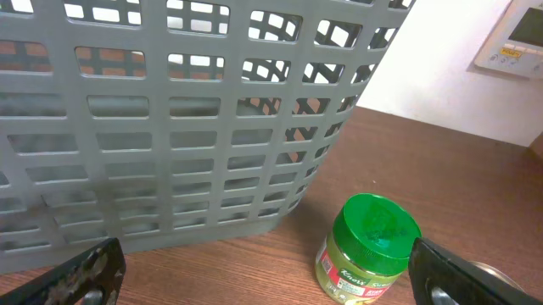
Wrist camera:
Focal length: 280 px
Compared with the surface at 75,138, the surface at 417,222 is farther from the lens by 21.3 centimeters.
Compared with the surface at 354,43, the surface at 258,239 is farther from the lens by 13.3 centimeters.
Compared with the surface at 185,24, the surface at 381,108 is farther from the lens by 24.4 centimeters.
